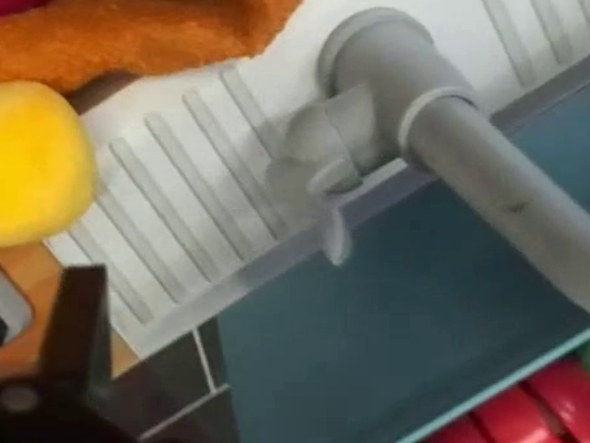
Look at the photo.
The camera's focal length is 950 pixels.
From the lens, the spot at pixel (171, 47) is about 35.0 cm away.
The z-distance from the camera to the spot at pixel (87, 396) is 11.7 cm.
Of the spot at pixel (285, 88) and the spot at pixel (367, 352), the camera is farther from the spot at pixel (285, 88).
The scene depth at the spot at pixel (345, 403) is 28.5 cm.
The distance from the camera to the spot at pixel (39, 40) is 34.7 cm.
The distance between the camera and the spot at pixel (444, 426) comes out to 26.4 cm.
